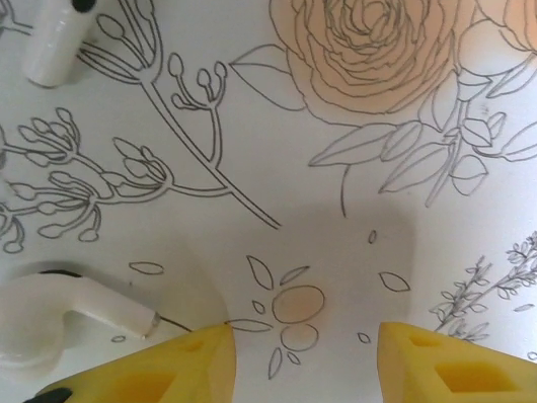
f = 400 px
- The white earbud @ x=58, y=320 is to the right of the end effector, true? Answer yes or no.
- no
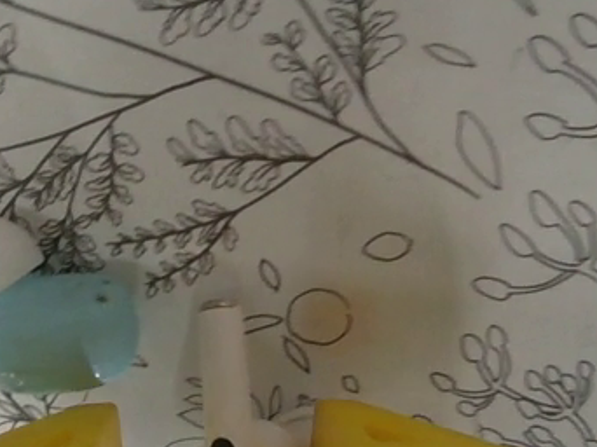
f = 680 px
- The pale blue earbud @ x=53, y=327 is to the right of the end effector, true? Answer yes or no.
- no
